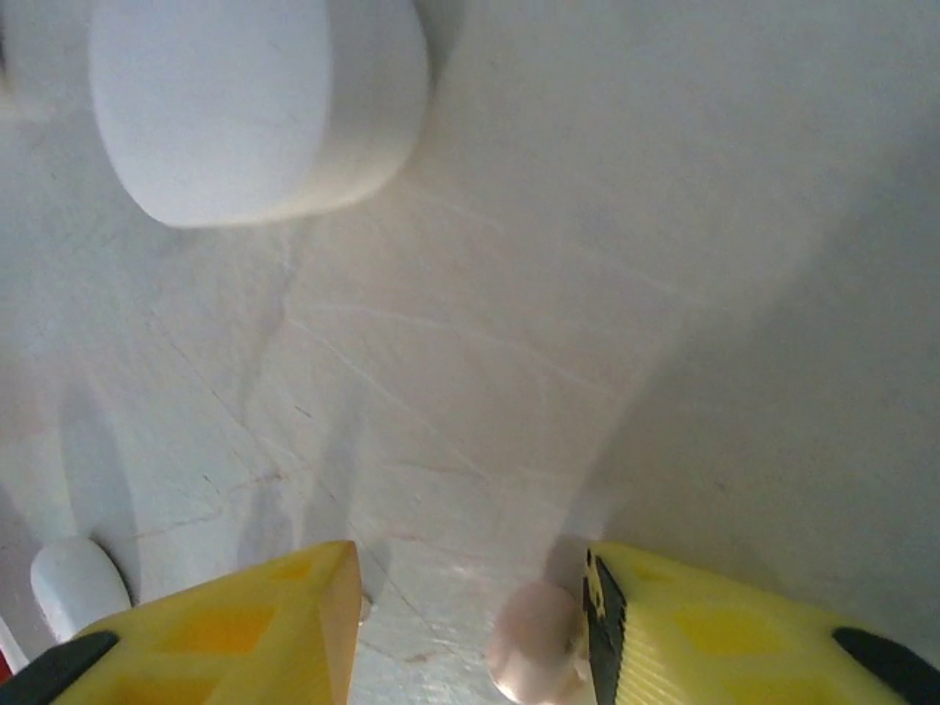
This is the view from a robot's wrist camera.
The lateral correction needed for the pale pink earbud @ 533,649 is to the right.
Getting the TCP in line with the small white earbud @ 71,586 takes 146 mm to the left and 97 mm down.
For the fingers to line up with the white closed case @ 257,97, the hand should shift 28 mm to the left.
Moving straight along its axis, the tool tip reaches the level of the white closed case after 13 mm.
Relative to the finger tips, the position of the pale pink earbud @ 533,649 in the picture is lower.
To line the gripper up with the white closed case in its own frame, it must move 70 mm up.
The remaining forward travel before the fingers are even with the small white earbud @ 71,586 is 82 mm.
